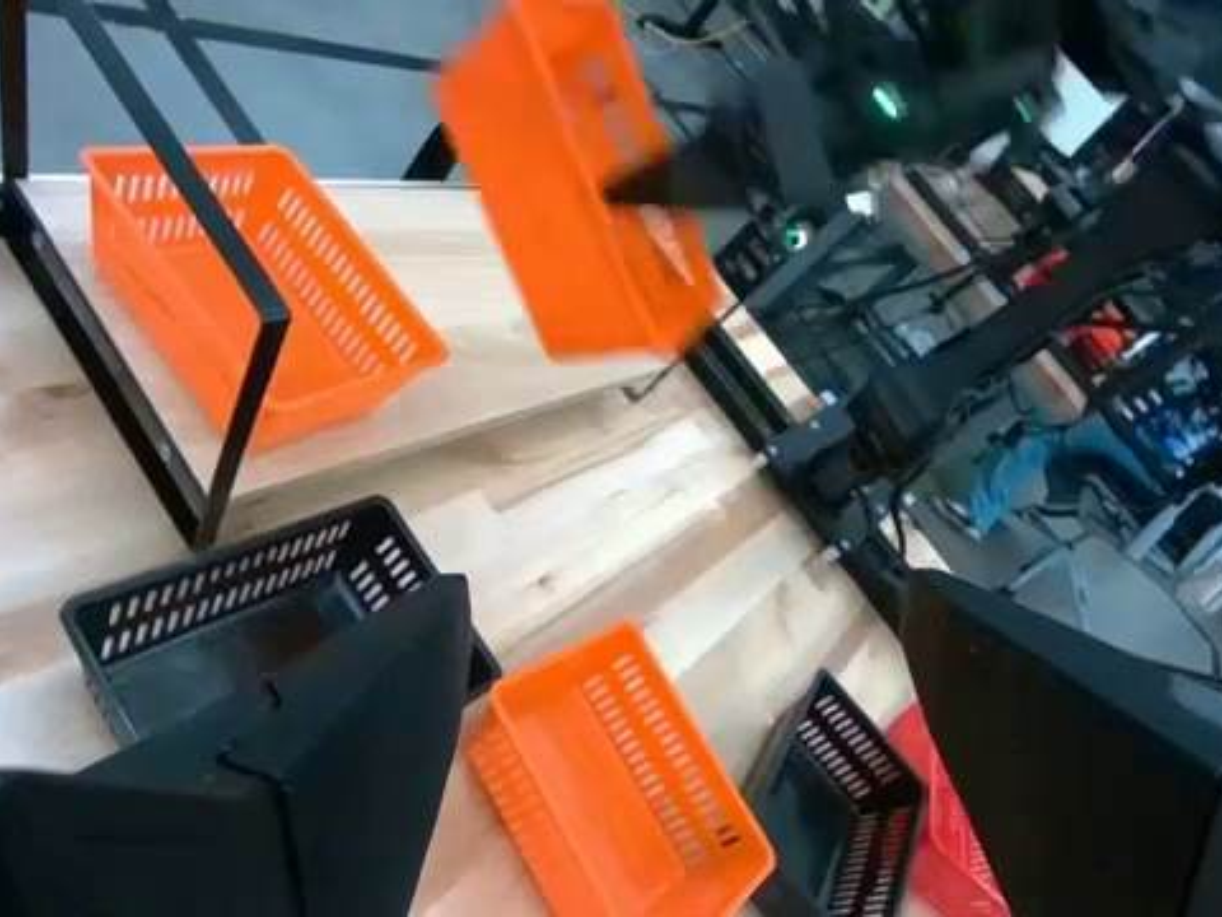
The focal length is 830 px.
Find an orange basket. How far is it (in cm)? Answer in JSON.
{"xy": [640, 839], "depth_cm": 46.2}
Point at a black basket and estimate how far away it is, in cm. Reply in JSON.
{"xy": [182, 632], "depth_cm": 36.6}
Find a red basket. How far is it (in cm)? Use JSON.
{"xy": [950, 880], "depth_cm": 55.1}
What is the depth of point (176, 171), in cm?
28.2
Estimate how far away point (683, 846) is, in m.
0.47
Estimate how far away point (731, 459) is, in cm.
75.9
